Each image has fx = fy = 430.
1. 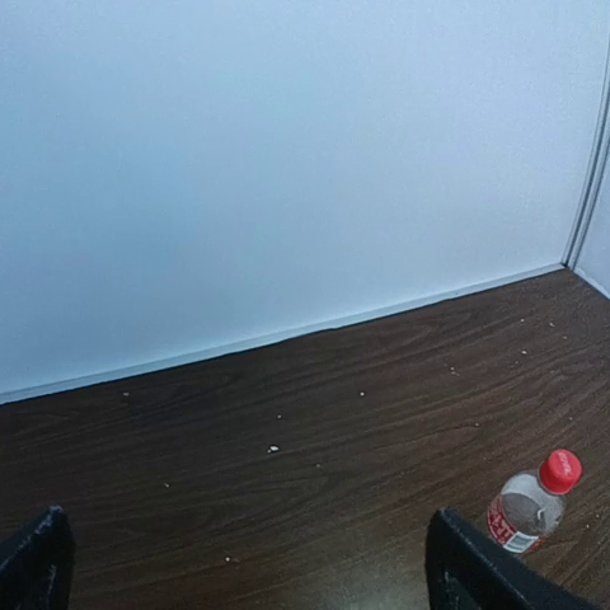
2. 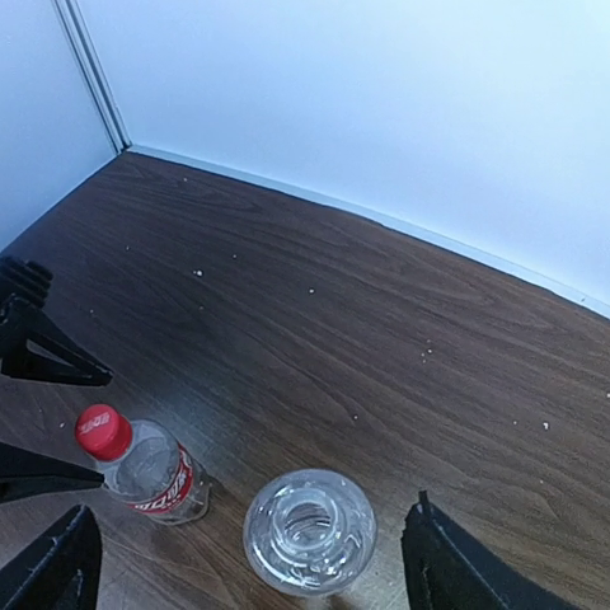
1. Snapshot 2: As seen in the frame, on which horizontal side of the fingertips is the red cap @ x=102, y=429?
left
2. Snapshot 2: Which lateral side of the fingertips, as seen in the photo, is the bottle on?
left
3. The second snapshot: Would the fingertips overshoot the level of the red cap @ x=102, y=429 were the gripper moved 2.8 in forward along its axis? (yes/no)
no
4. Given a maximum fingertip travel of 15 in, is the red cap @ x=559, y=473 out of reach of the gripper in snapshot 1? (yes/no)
no
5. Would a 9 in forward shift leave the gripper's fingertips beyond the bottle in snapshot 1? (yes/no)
yes
